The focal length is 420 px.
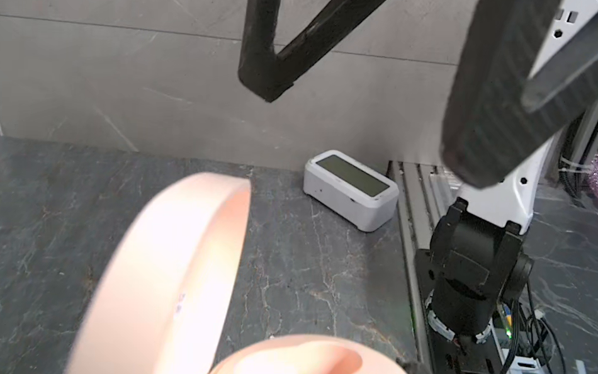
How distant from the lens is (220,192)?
0.07 meters

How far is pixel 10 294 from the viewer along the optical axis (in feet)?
1.57

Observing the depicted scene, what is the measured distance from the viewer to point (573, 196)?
685 millimetres

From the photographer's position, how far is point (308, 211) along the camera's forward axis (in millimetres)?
622

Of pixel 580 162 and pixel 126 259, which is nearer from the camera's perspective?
pixel 126 259

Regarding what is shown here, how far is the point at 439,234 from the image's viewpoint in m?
0.40

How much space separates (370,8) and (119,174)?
59.4 centimetres

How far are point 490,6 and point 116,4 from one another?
703 millimetres

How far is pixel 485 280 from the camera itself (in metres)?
0.38

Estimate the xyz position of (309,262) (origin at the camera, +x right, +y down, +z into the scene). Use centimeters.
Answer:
(1.5, 8.7, 54.1)

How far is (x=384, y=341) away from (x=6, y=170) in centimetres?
59.8

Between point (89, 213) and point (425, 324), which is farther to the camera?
point (89, 213)

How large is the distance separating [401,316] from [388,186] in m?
0.18

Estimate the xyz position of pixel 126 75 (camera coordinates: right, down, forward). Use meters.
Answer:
(-0.288, -0.177, 0.711)

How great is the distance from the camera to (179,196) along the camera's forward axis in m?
0.07

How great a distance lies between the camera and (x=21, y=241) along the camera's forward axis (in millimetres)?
543

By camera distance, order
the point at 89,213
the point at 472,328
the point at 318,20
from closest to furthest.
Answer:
the point at 318,20 < the point at 472,328 < the point at 89,213

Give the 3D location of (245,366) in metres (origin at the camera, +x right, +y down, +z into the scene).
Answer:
(-0.009, 0.030, 0.079)

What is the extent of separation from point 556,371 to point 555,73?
0.47 metres

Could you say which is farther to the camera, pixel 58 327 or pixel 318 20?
pixel 58 327

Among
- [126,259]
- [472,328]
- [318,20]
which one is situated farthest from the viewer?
[472,328]

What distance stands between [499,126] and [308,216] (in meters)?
0.54

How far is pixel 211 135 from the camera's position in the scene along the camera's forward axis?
755 millimetres
